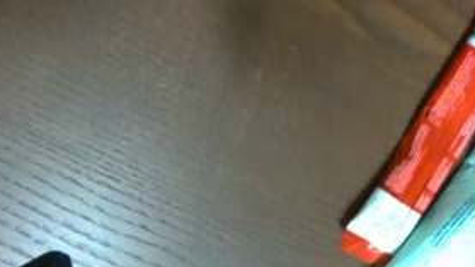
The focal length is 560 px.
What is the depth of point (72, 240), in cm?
24.8
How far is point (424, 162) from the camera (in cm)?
26.8
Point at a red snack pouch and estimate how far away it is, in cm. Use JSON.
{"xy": [441, 131], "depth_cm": 26.8}
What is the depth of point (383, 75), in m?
0.271
